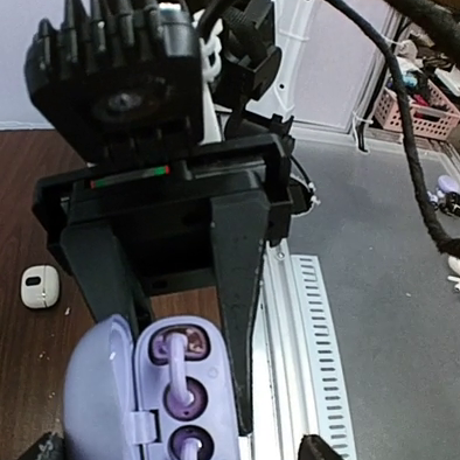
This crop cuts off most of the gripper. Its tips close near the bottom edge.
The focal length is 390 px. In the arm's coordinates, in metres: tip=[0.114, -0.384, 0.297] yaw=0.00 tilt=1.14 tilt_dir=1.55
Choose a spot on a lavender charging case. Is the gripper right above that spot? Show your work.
Lavender charging case: pixel (119, 427)
Where the gripper would land: (182, 458)
Gap right in the image ≈ -0.016 m
Gap up in the image ≈ 0.005 m
Image right, in the arm's axes = (cos(yaw), sin(yaw)) = (cos(0.00), sin(0.00)) = (1.000, 0.000)
Image up, in the arm's axes = (-sin(yaw), cos(yaw)) = (0.000, 1.000)
Move = gap right * image right + gap up * image up = -0.016 * (1.000, 0.000) + 0.005 * (0.000, 1.000) = (-0.016, 0.005) m
New position = tip + move = (0.114, -0.384) + (-0.016, 0.005) = (0.098, -0.379) m
Length of the move = sqrt((-0.016)^2 + 0.005^2) = 0.017 m
Lined up (within 0.02 m)? 0.017 < 0.02, so yes
